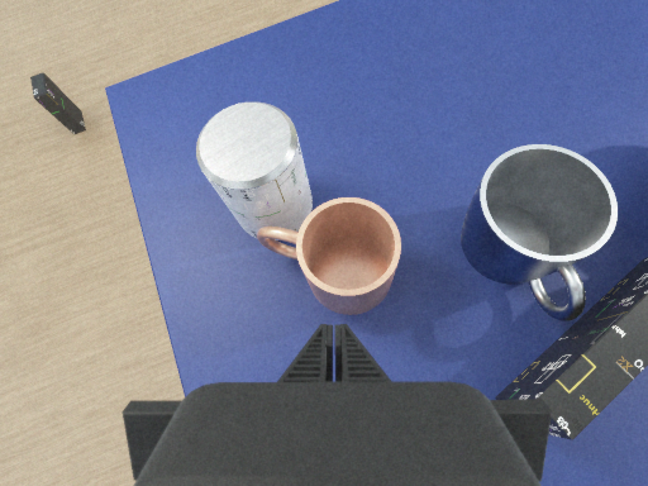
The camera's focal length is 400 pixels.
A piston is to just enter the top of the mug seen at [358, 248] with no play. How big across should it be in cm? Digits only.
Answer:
6.7
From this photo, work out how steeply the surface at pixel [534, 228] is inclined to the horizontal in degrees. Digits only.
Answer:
1
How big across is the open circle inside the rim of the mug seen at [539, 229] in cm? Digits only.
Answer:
8.2
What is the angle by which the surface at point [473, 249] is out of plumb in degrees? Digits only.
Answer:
6
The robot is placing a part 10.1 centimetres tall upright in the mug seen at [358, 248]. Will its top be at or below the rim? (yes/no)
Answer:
no
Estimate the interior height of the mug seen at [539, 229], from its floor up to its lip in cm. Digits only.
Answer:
8.0
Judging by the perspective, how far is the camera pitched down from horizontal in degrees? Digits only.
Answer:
69
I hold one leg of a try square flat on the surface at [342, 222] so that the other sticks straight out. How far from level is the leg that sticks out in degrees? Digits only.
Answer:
0
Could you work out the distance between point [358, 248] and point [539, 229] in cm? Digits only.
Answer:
16.1
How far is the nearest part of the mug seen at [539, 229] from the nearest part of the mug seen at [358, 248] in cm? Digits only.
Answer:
5.9
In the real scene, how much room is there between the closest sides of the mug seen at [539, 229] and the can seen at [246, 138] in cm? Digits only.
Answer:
13.2
